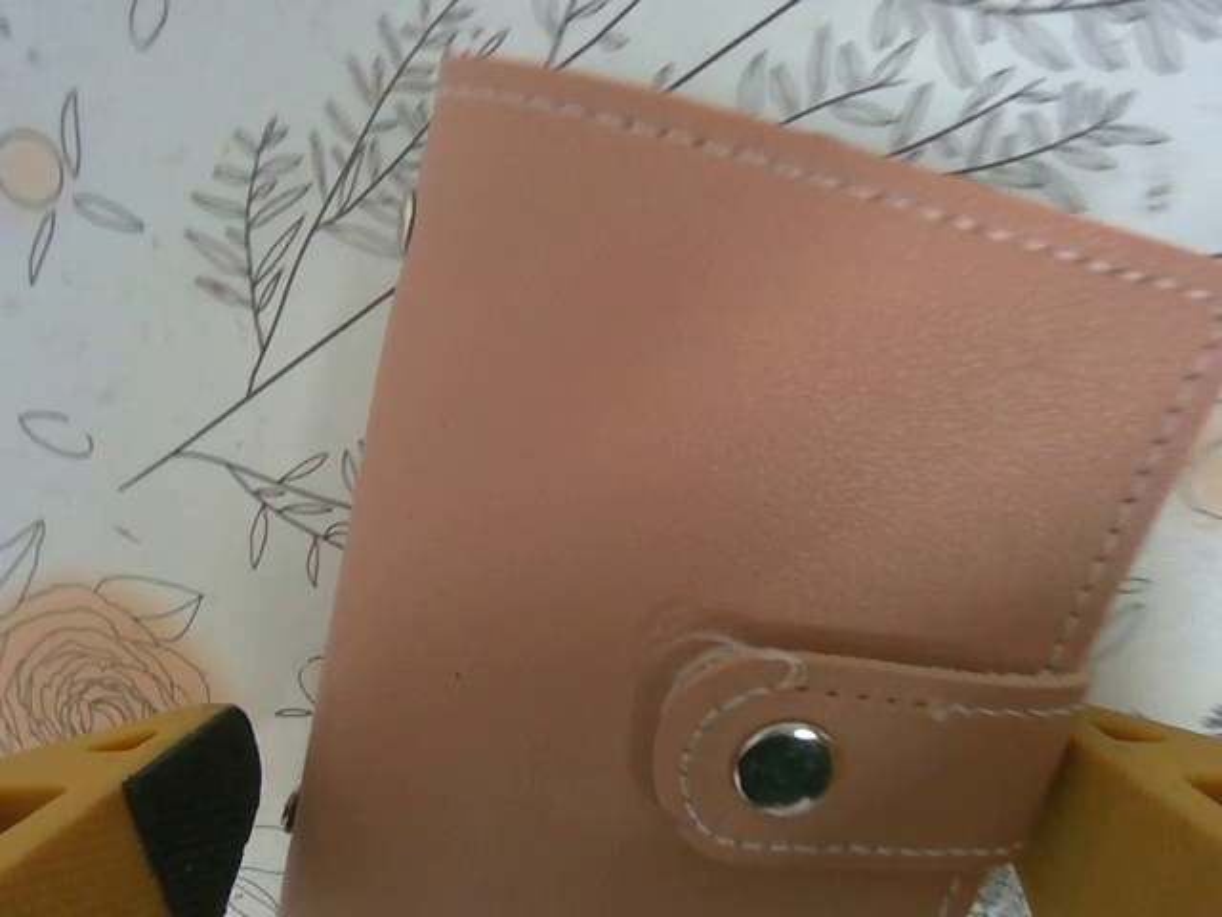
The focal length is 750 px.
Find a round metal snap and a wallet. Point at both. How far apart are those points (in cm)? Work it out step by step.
Round metal snap: at (787, 767), depth: about 6.9 cm
Wallet: at (764, 440), depth: about 6.8 cm
Offset across the image: about 3.0 cm
Depth offset = 6.9 - 6.8 = 0.1 cm
Total distance = sqrt(offset across the image^2 + depth offset^2) = sqrt(3.0^2 + 0.1^2) = 3.0 cm
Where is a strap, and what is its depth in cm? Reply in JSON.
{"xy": [879, 746], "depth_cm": 6.9}
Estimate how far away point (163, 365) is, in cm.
9.8
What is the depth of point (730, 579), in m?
0.071
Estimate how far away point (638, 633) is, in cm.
7.2
